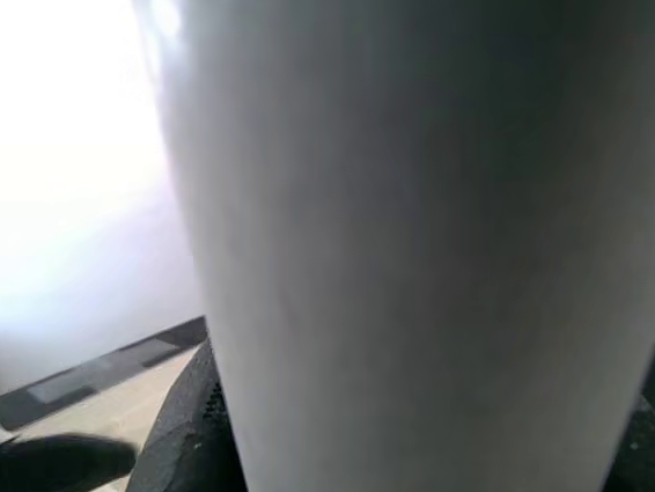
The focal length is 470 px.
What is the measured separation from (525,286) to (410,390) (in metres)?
0.018

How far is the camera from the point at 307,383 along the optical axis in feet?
0.190

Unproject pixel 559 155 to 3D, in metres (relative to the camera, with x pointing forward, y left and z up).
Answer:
(0.047, -0.024, 0.009)

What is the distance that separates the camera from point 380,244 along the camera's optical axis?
0.052 meters

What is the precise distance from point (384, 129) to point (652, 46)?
27 millimetres

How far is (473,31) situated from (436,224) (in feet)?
0.064

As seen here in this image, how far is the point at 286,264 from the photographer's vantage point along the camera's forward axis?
0.054 m

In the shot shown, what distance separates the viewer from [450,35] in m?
0.045

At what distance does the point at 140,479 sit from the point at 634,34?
0.251 feet

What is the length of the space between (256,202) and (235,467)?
0.037 m

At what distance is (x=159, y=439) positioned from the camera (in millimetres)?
67

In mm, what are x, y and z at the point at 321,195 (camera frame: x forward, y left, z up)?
(51, 1, 6)

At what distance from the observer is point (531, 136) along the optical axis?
0.047m

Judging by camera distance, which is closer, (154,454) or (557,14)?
(557,14)

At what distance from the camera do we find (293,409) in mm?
60

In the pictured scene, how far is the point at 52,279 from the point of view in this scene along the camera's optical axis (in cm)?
78.4

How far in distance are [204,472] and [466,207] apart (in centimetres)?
4.7

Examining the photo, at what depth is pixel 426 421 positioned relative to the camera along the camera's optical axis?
5.7cm

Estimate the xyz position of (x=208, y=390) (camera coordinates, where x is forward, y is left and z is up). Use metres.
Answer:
(0.069, 0.017, -0.021)
